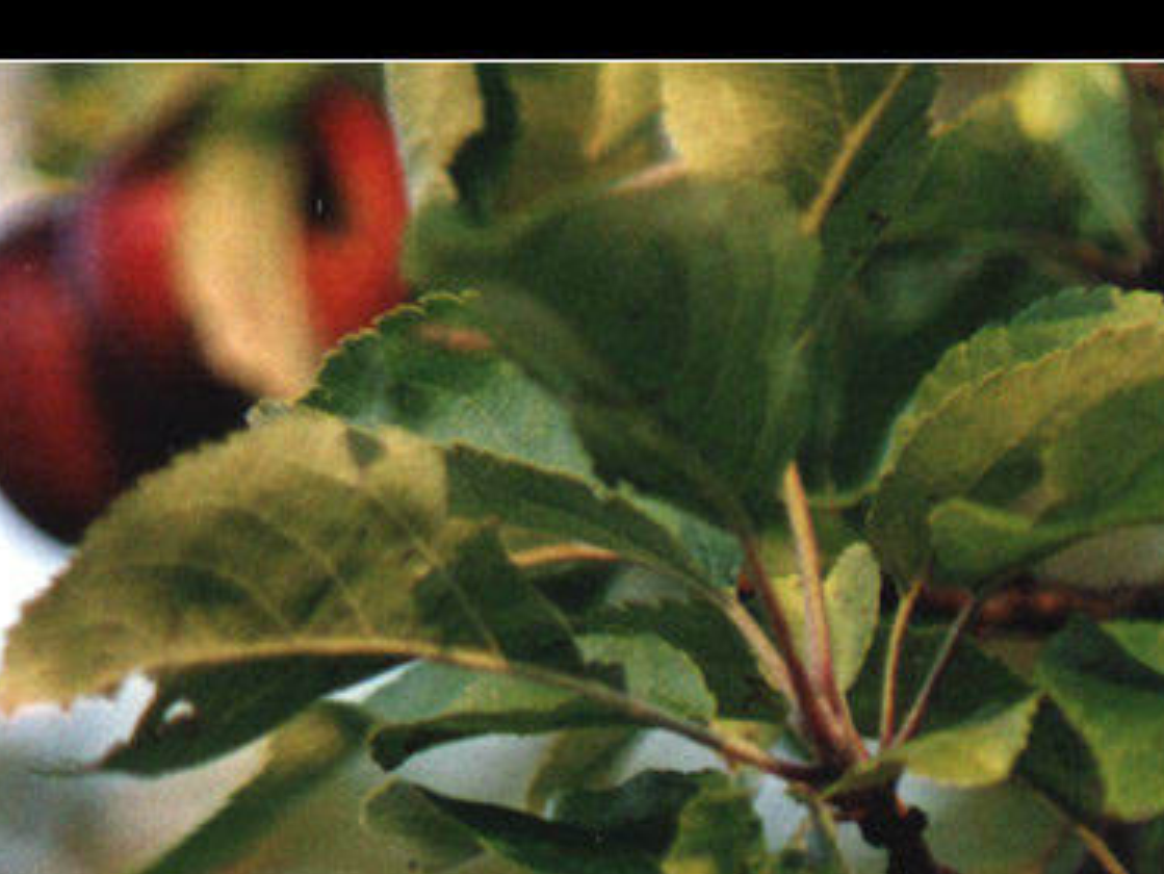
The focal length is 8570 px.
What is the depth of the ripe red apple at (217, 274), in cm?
122.1
